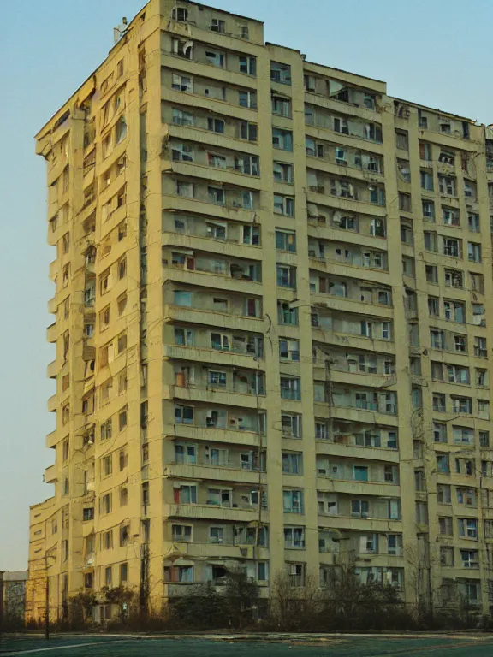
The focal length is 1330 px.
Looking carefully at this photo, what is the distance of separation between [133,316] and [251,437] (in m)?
10.2

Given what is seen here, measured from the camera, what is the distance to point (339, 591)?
3024 inches

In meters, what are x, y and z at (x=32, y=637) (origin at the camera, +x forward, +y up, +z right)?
(67.19, -15.67, -10.82)

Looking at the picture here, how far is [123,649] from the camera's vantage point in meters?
49.8

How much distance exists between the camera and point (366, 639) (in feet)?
186

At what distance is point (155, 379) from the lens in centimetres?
7688

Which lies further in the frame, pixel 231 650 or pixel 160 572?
pixel 160 572

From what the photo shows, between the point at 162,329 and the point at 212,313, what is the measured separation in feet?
11.3

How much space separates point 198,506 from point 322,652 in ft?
97.3

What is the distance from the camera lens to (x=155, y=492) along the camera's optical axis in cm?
7494

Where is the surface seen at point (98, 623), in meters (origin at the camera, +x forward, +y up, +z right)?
(78.06, -17.36, -8.74)

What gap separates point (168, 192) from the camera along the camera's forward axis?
79938mm

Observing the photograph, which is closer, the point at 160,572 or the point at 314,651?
the point at 314,651

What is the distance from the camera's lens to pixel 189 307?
258 ft

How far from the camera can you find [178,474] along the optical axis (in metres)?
75.0

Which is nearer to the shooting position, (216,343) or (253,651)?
(253,651)

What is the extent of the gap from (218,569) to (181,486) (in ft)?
17.0

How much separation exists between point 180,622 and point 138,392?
14.1 metres

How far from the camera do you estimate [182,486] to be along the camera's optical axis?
75438mm

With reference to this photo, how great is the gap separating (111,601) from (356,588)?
14.2 meters

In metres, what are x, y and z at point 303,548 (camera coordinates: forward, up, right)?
(79.06, -13.14, 3.39)
